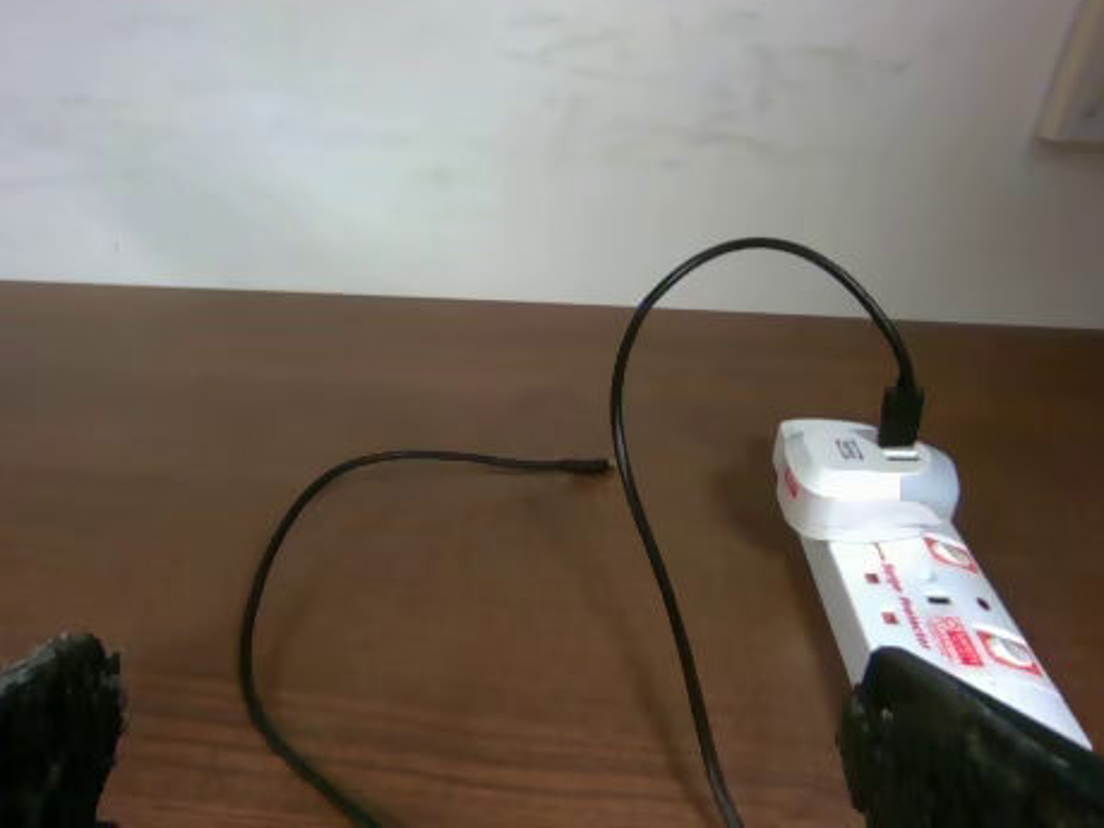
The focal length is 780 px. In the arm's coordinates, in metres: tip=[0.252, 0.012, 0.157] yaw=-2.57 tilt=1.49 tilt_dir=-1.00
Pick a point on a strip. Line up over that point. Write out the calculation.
Strip: at (930, 613)
Spot straight below the gripper: below the image
Offset right in the image ≈ 0.169 m
Offset up in the image ≈ 0.155 m
Image right, in the arm's axes = (cos(yaw), sin(yaw)) = (cos(-2.57), sin(-2.57)) = (-0.841, -0.541)
Image up, in the arm's axes = (-sin(yaw), cos(yaw)) = (0.541, -0.841)
Move = offset right * image right + offset up * image up = 0.169 * (-0.841, -0.541) + 0.155 * (0.541, -0.841) = (-0.058, -0.222) m
Goal = tip + move = (0.252, 0.012) + (-0.058, -0.222) = (0.194, -0.210) m
Length of the move = sqrt((-0.058)^2 + (-0.222)^2) = 0.229 m
Lined up before the move (within 0.02 m)? 0.229 >= 0.02, so no
